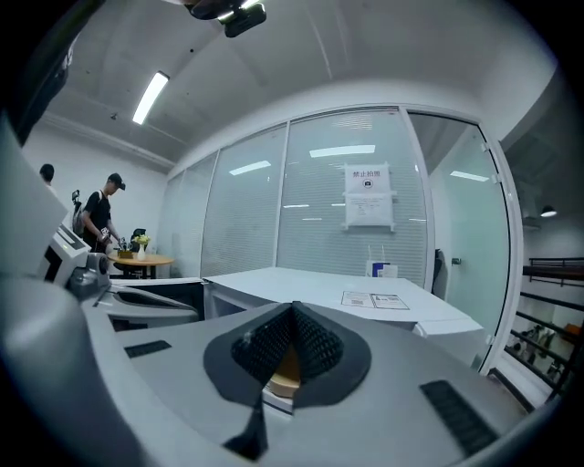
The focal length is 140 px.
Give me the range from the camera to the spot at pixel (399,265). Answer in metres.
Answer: 0.72 metres
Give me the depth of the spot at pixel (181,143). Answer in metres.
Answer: 2.30 metres
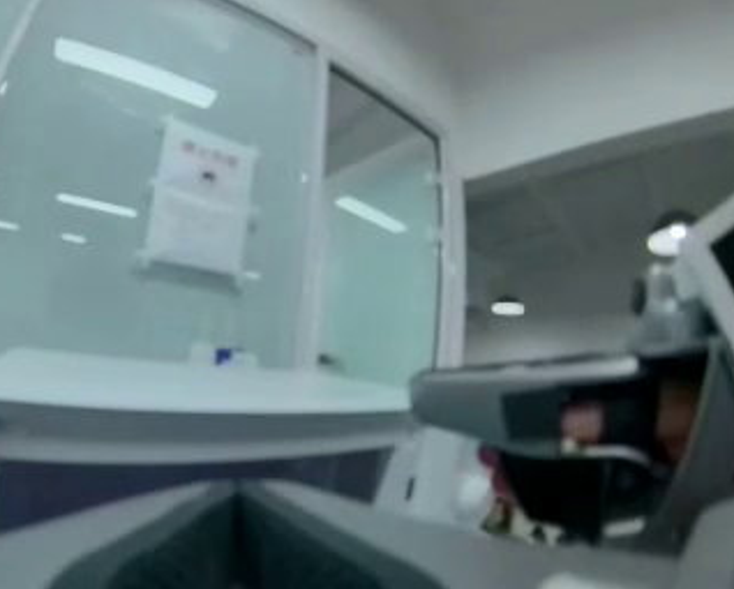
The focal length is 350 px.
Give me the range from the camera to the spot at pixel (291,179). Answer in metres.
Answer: 1.19 metres
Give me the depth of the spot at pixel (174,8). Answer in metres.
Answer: 0.91 metres
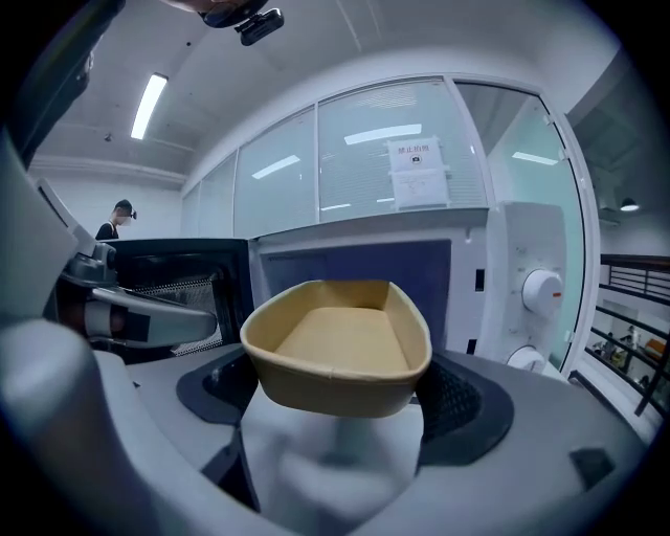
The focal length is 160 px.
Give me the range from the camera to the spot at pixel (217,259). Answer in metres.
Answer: 0.21 metres
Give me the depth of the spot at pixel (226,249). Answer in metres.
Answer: 0.22 metres
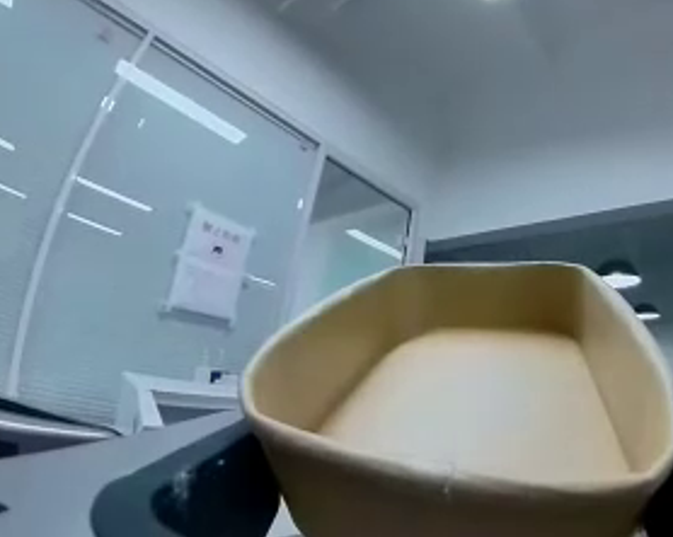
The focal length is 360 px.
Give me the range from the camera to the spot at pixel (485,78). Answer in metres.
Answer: 2.70 metres
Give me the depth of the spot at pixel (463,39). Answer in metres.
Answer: 2.40 metres
